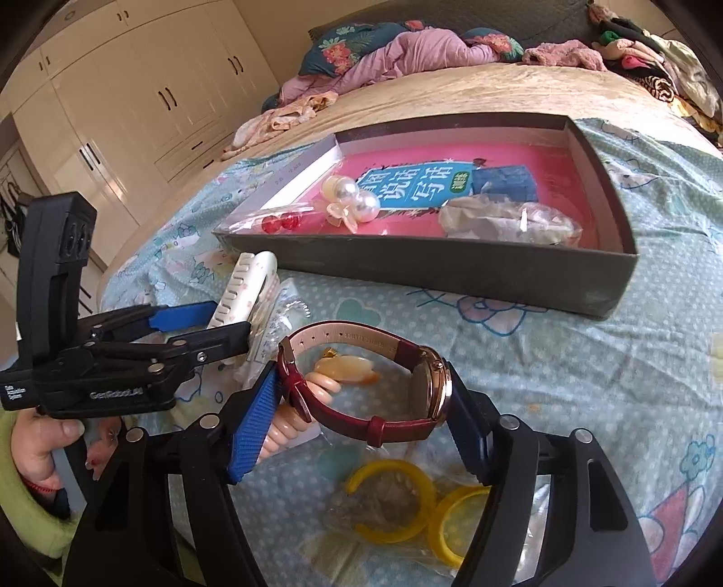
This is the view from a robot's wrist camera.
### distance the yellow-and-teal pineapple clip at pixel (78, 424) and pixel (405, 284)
I'd need a view that shows the yellow-and-teal pineapple clip, and this one doesn't.

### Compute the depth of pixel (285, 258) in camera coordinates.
187 millimeters

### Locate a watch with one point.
(419, 430)

